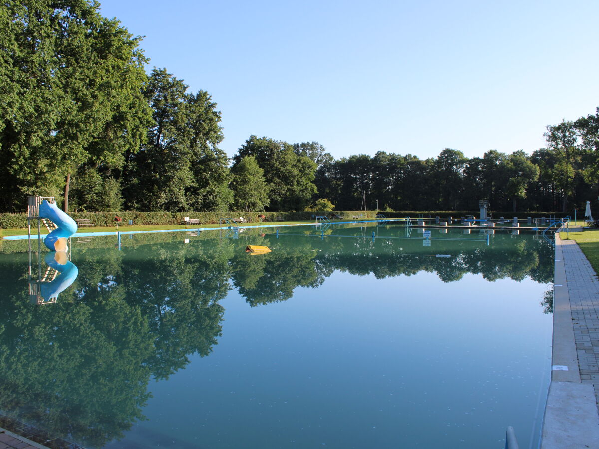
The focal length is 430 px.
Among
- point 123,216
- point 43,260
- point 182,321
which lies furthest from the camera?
point 123,216

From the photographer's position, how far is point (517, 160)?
52.2m

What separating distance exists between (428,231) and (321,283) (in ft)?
61.7

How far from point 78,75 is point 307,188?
32.3 metres

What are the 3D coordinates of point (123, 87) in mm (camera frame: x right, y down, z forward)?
(-11298, -8805, 27750)

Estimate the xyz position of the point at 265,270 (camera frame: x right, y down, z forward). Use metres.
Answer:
(-0.93, 1.26, 11.81)

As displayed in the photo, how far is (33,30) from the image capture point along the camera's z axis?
74.3 feet

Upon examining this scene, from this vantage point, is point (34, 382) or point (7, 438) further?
point (34, 382)

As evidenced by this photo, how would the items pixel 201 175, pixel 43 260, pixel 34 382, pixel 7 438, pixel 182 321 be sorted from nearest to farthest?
pixel 7 438, pixel 34 382, pixel 182 321, pixel 43 260, pixel 201 175

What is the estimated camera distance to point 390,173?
6109 centimetres

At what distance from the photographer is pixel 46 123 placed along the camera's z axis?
891 inches

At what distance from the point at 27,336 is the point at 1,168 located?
24.6 meters

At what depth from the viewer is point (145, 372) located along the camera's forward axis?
15.4ft

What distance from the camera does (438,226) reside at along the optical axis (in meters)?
31.9

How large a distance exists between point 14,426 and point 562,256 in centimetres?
1476

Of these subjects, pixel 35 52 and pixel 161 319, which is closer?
pixel 161 319

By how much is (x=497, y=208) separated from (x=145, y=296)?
179 ft

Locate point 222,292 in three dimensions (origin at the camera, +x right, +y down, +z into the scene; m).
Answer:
(-1.59, 1.40, 8.97)

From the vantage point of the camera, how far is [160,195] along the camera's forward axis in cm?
3356

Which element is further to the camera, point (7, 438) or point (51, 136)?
point (51, 136)

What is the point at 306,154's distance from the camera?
237ft

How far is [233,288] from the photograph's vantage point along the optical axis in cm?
940

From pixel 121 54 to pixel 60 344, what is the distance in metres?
26.8
